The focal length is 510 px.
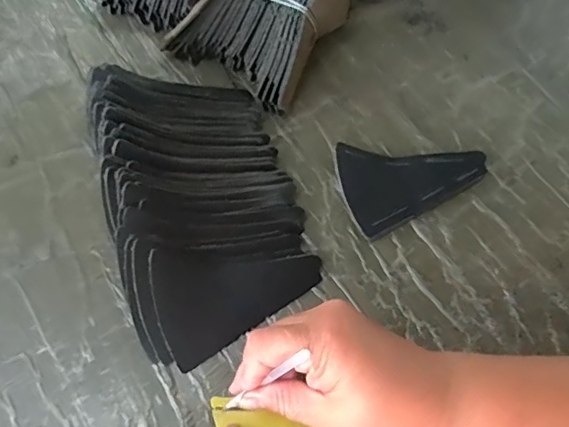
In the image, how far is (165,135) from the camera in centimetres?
38.4

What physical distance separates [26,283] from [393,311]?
274 mm

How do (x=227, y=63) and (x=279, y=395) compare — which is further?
(x=227, y=63)

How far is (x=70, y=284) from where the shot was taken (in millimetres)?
378

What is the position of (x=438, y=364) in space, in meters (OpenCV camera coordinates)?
(0.087, 0.086, 0.289)

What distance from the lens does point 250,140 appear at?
41.4cm

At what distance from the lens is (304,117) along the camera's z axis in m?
0.449

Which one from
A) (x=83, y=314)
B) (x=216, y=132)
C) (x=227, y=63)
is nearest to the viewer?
(x=83, y=314)

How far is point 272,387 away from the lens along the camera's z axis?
293mm

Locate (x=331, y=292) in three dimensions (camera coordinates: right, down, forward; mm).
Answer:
(36, 60, 383)

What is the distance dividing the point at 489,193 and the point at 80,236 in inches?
13.07

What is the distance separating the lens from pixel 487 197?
0.423m

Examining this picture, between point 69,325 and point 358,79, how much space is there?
320 millimetres

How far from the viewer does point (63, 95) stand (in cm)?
44.6

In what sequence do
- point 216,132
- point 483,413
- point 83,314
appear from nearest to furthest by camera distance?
point 483,413
point 83,314
point 216,132

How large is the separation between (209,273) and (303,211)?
91 millimetres

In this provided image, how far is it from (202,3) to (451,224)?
0.924 feet

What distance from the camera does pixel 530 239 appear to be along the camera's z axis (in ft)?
1.333

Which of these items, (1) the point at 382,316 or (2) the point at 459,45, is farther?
(2) the point at 459,45

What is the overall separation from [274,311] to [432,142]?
0.202 m

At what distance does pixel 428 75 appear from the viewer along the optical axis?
1.558 ft

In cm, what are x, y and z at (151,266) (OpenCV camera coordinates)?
(-9.1, 3.7, 34.8)

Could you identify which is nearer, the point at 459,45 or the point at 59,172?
the point at 59,172
